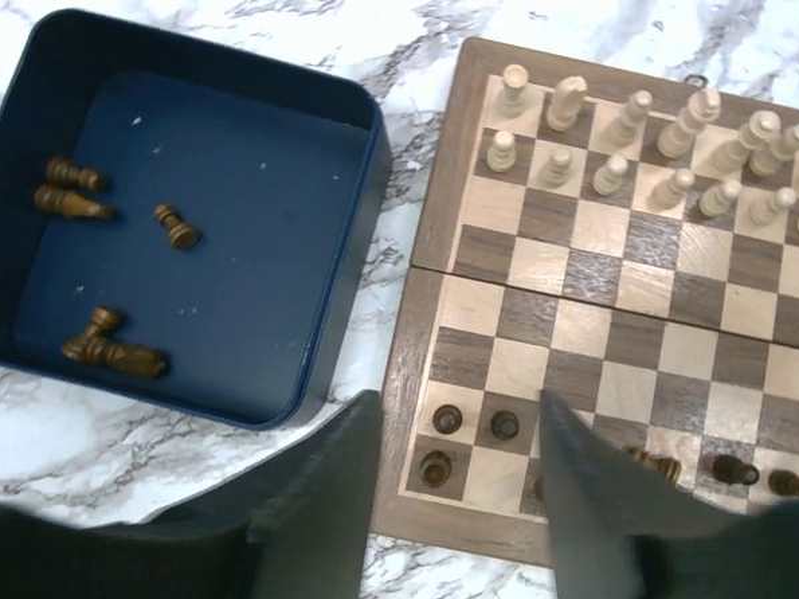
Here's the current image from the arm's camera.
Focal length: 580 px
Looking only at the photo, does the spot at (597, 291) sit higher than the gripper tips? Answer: yes
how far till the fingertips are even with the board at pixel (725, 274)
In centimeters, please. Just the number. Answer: 15
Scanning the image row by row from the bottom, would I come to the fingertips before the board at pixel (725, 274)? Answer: yes
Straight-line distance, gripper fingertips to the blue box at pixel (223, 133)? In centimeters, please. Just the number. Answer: 29
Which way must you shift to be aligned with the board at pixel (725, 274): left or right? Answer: right
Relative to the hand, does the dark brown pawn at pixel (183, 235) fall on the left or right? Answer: left
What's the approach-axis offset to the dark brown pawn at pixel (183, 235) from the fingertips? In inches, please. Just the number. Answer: 7
